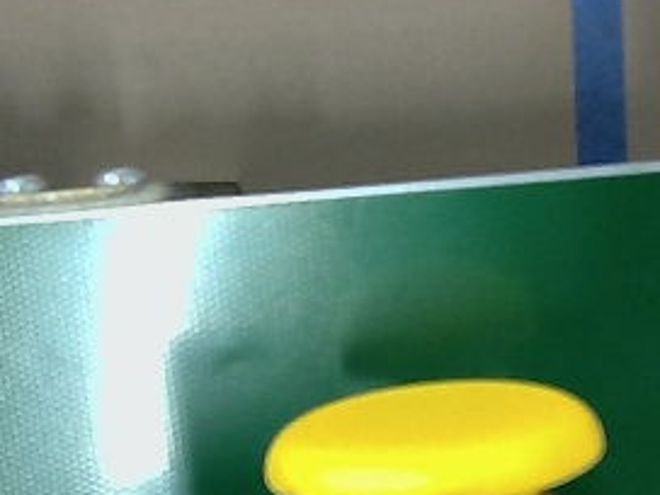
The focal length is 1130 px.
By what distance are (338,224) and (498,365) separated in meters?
0.031

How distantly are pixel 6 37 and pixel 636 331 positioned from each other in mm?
140

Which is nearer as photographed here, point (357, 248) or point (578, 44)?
point (357, 248)

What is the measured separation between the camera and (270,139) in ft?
0.747

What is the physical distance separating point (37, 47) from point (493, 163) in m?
0.093

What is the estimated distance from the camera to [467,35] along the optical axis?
22.4cm

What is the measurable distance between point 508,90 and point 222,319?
89 mm

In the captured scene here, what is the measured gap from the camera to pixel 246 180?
0.229m

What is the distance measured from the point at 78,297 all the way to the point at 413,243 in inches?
1.92

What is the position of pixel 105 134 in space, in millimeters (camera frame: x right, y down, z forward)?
(-45, -22, 230)

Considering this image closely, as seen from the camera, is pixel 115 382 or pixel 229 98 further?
pixel 229 98

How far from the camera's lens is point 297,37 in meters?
0.226

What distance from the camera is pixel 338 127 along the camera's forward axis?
0.743 feet

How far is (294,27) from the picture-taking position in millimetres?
226

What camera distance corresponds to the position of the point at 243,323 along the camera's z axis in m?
0.163

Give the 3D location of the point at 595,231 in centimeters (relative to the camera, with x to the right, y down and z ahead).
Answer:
(3.8, -0.2, 15.9)

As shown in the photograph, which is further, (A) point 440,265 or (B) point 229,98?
(B) point 229,98

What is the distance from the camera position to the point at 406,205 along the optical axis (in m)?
0.160

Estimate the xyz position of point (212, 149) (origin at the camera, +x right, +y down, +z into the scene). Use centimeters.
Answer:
(-2.3, -2.0, 22.9)

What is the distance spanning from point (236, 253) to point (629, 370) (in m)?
0.059

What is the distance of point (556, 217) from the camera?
159 millimetres
